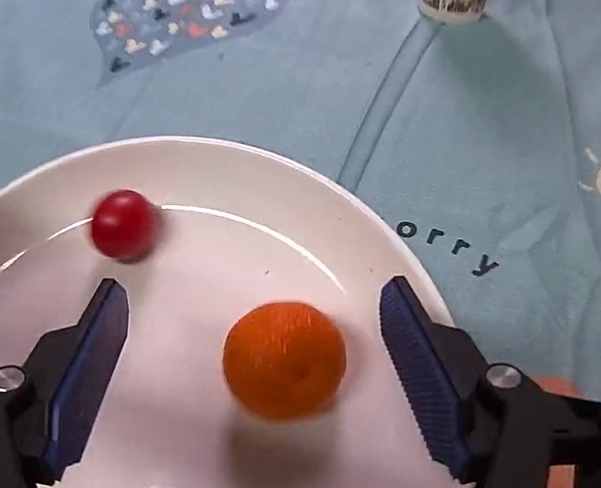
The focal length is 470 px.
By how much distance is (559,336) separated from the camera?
18.6 cm

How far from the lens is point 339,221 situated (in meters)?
0.194

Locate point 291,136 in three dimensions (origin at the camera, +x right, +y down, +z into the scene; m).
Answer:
(-0.005, -0.059, 0.252)

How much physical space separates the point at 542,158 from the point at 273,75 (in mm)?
170

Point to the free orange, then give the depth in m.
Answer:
(284, 360), 0.158 m

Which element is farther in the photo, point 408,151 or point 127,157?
point 408,151

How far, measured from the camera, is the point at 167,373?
7.39 inches

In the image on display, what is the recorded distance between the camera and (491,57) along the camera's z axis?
0.899 ft

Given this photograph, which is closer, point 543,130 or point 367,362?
point 367,362

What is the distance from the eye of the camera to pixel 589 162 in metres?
0.226

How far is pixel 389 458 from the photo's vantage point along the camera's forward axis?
16.4cm

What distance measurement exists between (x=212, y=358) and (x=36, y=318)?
3.52 inches

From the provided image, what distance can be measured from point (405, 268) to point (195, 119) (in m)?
0.155

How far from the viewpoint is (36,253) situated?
0.676 feet

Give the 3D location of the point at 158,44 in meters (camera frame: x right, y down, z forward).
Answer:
(-0.101, -0.142, 0.299)

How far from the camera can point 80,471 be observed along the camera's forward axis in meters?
0.167

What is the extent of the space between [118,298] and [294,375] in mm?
73
